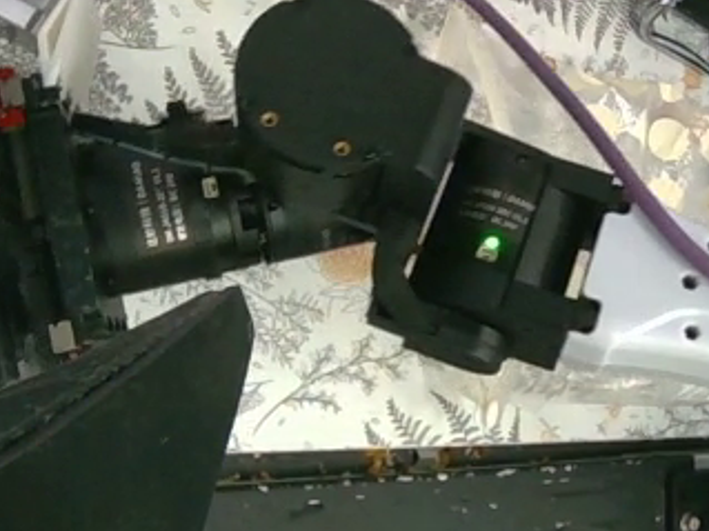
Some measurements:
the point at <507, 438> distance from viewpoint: 0.616 meters
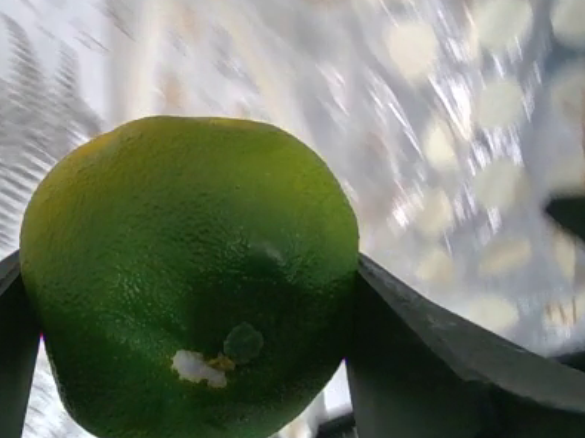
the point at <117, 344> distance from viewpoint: 0.109 meters
